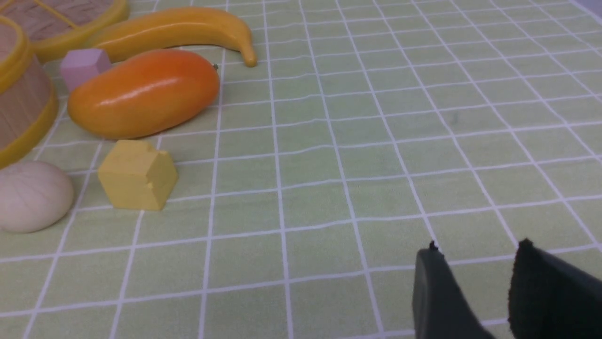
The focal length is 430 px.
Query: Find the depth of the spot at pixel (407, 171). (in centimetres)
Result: Around 32.4 cm.
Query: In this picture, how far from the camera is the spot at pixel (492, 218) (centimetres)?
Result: It's roughly 28.4 cm from the lens.
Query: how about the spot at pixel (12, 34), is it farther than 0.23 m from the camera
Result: yes
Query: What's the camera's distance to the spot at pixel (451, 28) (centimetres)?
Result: I'd say 49.7 cm.
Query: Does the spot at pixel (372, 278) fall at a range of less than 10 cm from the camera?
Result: no
